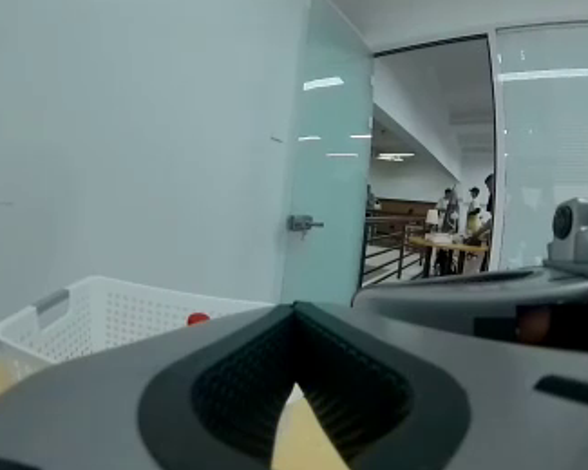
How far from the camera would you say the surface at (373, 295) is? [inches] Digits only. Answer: 4.9
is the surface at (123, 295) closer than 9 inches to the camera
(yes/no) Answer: No
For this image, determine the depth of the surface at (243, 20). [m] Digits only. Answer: 1.002
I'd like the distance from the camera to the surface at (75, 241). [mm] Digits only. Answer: 740
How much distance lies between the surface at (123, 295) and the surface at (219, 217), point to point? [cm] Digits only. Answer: 71.4
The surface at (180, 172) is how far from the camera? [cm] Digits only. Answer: 97.4
